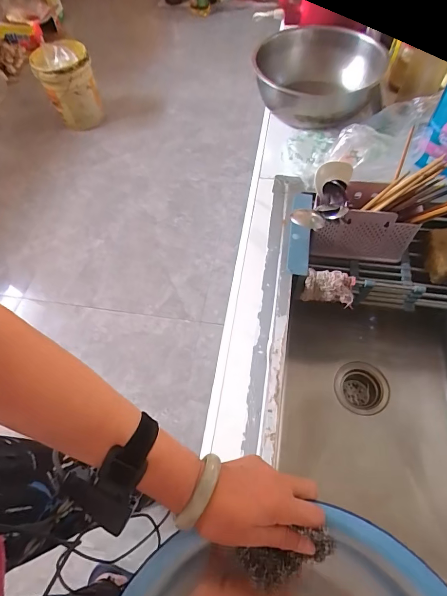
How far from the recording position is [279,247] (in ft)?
2.123

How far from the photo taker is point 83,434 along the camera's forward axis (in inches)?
11.58

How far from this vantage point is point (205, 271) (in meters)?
1.594

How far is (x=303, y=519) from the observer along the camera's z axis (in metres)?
0.317

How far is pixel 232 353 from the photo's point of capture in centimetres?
56.9

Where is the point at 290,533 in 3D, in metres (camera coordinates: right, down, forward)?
(0.061, 0.213, 0.316)

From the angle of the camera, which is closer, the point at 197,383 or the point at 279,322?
the point at 279,322

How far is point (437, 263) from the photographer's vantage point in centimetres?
64.3

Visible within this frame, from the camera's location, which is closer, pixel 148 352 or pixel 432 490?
pixel 432 490

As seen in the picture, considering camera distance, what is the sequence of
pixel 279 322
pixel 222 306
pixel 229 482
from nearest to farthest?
pixel 229 482, pixel 279 322, pixel 222 306

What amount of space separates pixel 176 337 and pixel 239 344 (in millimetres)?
897

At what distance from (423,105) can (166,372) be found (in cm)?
113.7

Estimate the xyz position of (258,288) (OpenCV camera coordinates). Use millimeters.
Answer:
(60, -16, 605)

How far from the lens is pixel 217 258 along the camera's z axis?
1583mm

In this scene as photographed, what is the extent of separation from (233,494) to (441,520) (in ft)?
1.584

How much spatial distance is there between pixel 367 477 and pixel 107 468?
50.5 cm

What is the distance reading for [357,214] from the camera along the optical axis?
60.6 cm

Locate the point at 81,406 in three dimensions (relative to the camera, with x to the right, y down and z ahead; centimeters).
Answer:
(-12.0, 9.1, 29.5)

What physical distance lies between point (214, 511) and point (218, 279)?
127.7cm

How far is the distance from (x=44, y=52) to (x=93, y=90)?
0.356 meters

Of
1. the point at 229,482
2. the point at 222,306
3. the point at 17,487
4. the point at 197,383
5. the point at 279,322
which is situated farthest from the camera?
the point at 222,306

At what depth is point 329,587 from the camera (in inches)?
15.53
